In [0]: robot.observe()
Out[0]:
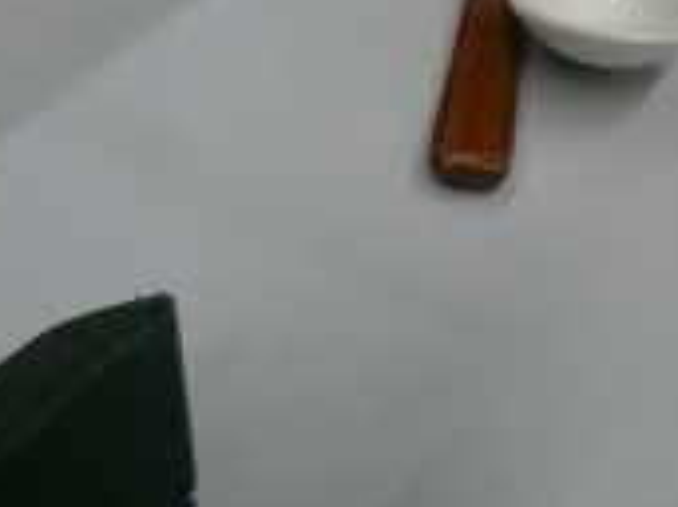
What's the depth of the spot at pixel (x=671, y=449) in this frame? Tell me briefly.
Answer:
Roughly 5.1 in from the viewpoint.
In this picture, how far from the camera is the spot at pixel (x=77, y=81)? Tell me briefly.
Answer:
Its depth is about 7.6 in.
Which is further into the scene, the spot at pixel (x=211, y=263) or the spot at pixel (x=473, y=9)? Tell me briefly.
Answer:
It would be the spot at pixel (x=473, y=9).
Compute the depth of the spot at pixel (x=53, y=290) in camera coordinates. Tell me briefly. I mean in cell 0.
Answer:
Close to 6.3 in.
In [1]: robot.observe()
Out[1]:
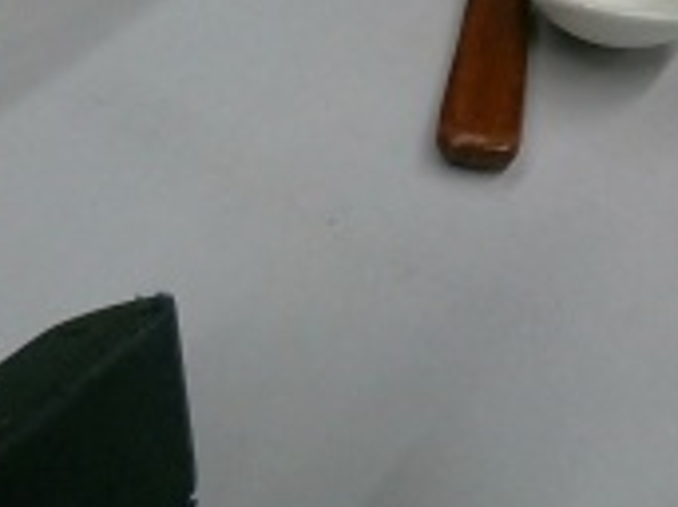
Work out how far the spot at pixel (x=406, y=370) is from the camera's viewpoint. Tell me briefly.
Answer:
I'd say 5.5 in.
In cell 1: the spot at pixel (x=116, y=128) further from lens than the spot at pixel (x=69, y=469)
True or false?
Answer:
true
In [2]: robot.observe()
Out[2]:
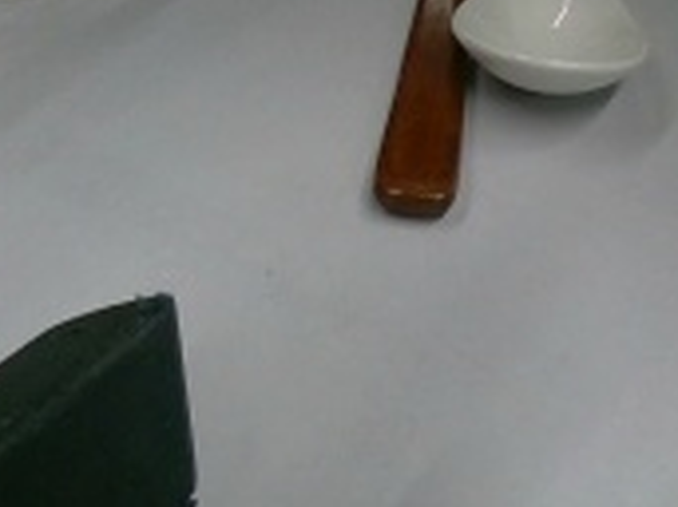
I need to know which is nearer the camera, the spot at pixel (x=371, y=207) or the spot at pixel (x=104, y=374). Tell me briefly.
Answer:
The spot at pixel (x=104, y=374).
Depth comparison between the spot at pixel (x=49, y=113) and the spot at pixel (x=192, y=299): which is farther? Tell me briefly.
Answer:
The spot at pixel (x=49, y=113).
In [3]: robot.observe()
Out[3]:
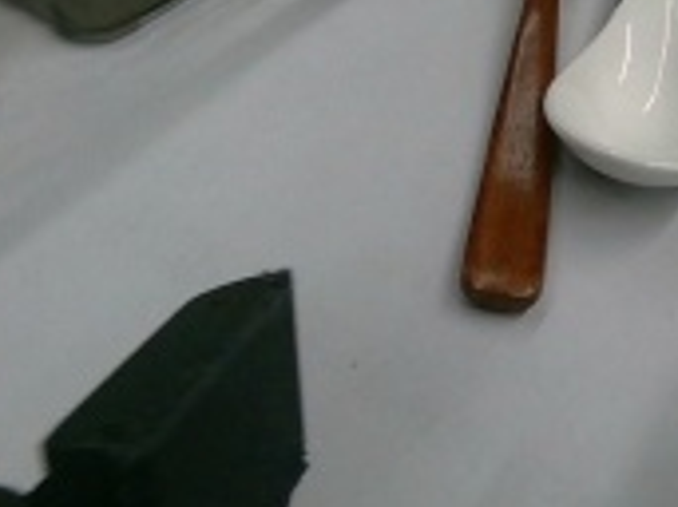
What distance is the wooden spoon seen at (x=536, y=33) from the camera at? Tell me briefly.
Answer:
Looks like 7.9 in.
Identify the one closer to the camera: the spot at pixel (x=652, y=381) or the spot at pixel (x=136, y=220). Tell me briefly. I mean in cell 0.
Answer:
I'd say the spot at pixel (x=652, y=381).
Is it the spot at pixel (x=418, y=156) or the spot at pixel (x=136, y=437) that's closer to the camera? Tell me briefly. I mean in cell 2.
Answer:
The spot at pixel (x=136, y=437), it seems.
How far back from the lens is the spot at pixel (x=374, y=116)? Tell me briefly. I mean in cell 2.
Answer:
Maybe 7.4 in.
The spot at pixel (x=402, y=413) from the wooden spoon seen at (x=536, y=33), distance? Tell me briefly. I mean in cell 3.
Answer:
About 4.0 in.
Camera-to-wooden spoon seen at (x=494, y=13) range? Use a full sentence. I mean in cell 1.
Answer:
The camera is 7.2 in from the wooden spoon seen at (x=494, y=13).
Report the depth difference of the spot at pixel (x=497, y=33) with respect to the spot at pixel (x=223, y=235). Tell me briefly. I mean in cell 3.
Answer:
It's 1.5 in deeper.
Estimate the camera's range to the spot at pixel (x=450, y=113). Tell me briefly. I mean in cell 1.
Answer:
It's 6.5 in away.
